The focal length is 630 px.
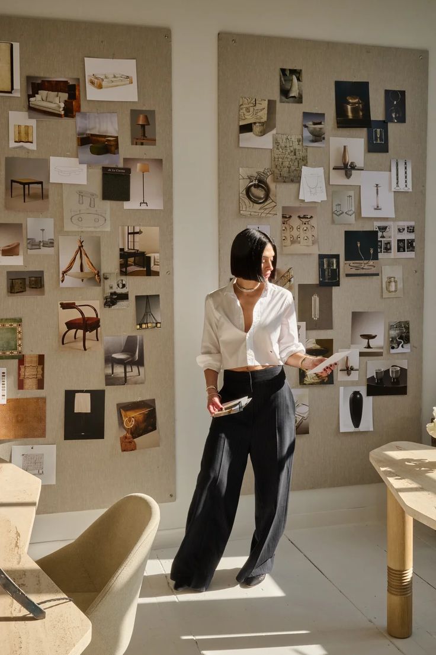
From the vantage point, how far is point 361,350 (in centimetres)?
364

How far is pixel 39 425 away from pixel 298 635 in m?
1.57

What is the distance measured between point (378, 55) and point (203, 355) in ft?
6.50

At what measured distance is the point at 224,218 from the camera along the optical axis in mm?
3359

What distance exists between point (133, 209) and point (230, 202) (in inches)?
20.3

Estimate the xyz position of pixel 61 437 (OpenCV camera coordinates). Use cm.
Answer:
(-80, 56, 323)

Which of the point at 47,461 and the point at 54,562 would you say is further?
the point at 47,461

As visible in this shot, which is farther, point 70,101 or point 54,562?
point 70,101

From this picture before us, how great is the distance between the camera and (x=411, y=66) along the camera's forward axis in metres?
3.58

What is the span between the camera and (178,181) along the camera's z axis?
3307 millimetres

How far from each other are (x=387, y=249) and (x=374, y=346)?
56 cm

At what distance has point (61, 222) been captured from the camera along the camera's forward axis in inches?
125

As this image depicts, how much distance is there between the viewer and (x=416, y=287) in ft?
12.1

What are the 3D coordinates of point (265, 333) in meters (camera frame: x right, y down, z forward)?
(0.22, 0.03, 2.90)

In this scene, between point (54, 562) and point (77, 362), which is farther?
point (77, 362)

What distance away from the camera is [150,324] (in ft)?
10.9

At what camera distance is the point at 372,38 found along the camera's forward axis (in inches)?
139

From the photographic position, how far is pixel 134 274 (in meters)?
3.27

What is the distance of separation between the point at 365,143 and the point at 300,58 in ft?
1.92

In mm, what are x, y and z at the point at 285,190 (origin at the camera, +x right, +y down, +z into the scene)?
(367, -745, 3447)

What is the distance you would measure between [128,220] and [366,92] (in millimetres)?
1526
